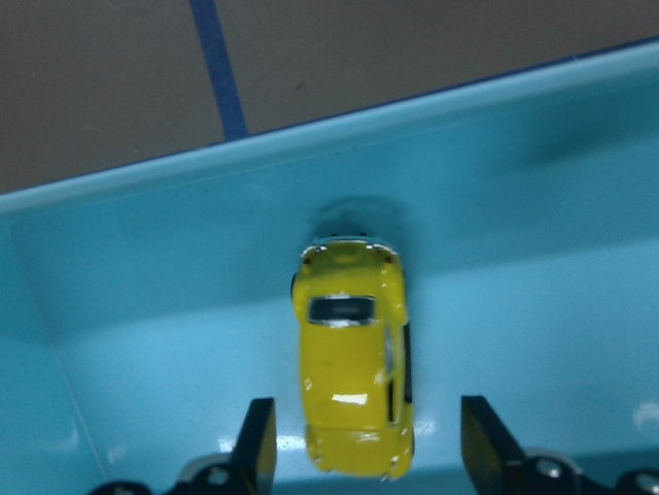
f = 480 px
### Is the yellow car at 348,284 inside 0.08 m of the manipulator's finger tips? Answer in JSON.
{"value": true}

